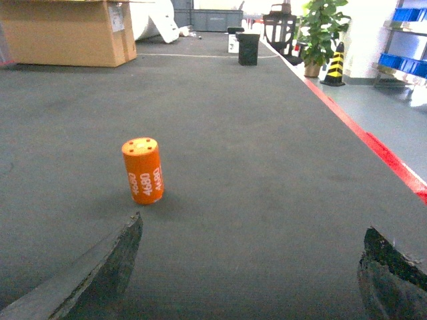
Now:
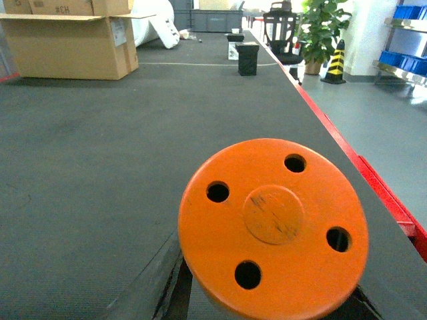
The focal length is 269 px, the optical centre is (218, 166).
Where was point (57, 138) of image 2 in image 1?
[48, 114]
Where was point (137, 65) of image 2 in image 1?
[135, 54]
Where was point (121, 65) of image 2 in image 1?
[119, 52]
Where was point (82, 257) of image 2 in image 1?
[65, 220]
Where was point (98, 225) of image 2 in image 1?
[85, 190]
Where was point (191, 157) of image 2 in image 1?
[189, 131]
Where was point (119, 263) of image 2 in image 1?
[106, 226]
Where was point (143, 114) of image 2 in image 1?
[140, 95]
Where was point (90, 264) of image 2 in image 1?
[73, 227]
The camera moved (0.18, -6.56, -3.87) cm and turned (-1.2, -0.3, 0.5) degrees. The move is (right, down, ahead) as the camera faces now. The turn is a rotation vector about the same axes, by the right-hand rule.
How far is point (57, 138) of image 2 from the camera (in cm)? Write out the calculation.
In image 1: (48, 114)
Lens distortion: small
Without the rotation = (48, 114) rotated by (1.2, 0.3, -0.5) degrees = (49, 110)
Disparity in y = 110 − 138 = -28 px
Pixels from centre = 110 − 166 = -56 px
Depth = (focal length × move down − pixels from centre × move ahead) / disparity = (269 × (-6.56) − (-56) × (-3.87)) / (-28) = (-1764.64 − 216.72) / (-28) = -1981.36 / (-28) = 70.8 cm
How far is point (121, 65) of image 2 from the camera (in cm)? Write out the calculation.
In image 1: (119, 52)
Lens distortion: small
Without the rotation = (119, 52) rotated by (1.2, 0.3, -0.5) degrees = (119, 46)
Disparity in y = 46 − 65 = -19 px
Pixels from centre = 46 − 166 = -120 px
Depth = (focal length × move down − pixels from centre × move ahead) / disparity = (269 × (-6.56) − (-120) × (-3.87)) / (-19) = (-1764.64 − 464.4) / (-19) = -2229.04 / (-19) = 117.3 cm
